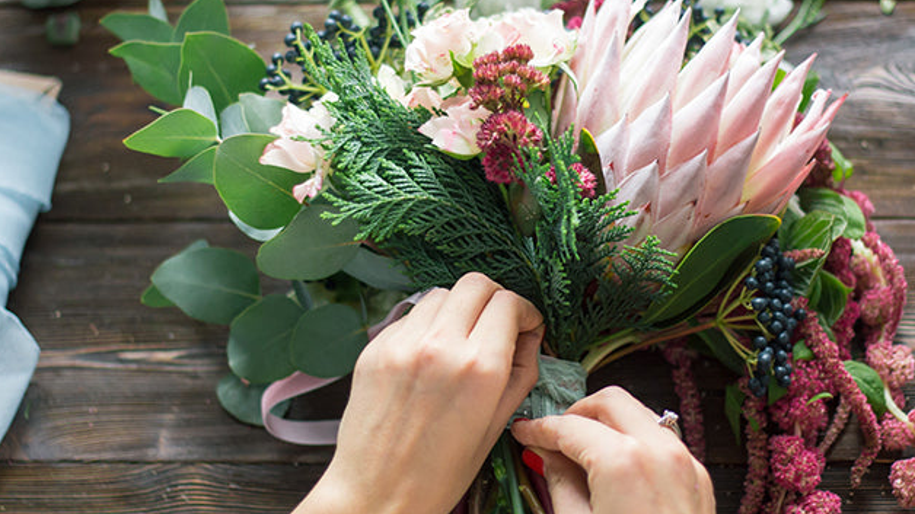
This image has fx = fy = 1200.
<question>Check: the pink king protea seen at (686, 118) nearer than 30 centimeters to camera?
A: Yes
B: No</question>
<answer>B: No</answer>
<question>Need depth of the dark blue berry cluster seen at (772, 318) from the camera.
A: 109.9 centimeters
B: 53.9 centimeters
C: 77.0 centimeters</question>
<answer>B: 53.9 centimeters</answer>
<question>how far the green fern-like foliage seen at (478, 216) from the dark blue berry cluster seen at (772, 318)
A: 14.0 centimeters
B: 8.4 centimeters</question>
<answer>A: 14.0 centimeters</answer>
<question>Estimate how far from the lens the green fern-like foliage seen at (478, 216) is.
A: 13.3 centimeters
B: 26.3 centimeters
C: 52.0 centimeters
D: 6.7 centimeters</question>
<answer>C: 52.0 centimeters</answer>
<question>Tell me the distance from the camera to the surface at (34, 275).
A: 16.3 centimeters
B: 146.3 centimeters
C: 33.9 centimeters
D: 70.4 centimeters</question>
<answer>D: 70.4 centimeters</answer>
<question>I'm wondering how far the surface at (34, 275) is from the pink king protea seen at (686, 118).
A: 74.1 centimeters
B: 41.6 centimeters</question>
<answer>B: 41.6 centimeters</answer>
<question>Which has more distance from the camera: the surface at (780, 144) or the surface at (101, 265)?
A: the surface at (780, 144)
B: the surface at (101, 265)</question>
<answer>B: the surface at (101, 265)</answer>
